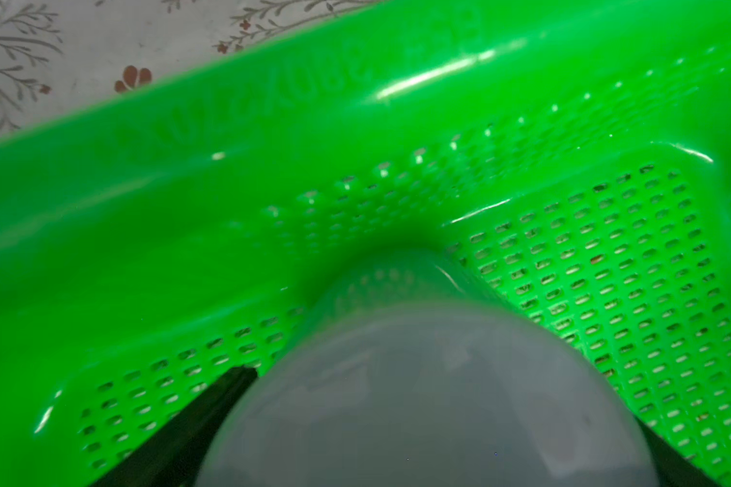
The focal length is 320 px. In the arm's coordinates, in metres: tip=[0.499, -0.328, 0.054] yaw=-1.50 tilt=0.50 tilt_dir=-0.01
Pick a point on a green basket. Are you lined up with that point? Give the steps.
Green basket: at (661, 24)
Spot straight below the gripper: (408, 332)
Offset right in the picture ≈ 0.042 m
Offset up in the picture ≈ 0.078 m
Picture right, in the arm's axes = (cos(yaw), sin(yaw)) = (cos(-1.50), sin(-1.50)) = (0.071, -0.997)
Picture up, in the arm's axes = (-sin(yaw), cos(yaw)) = (0.997, 0.071)
Move = offset right * picture right + offset up * picture up = 0.042 * (0.071, -0.997) + 0.078 * (0.997, 0.071) = (0.081, -0.036) m
New position = tip + move = (0.499, -0.328) + (0.081, -0.036) = (0.580, -0.364) m
Length of the move = sqrt(0.081^2 + (-0.036)^2) = 0.089 m
Lined up (within 0.02 m)? 0.089 >= 0.02, so no
